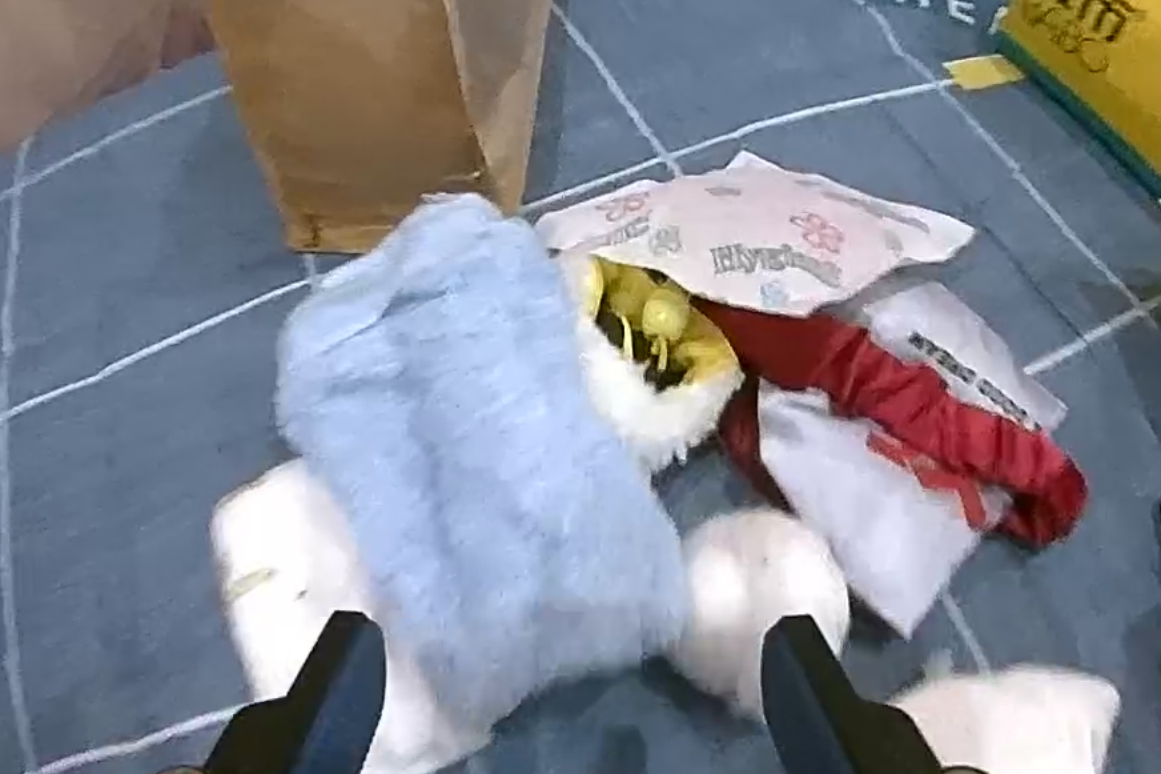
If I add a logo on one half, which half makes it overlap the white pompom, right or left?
Right
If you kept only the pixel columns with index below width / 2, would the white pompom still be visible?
No
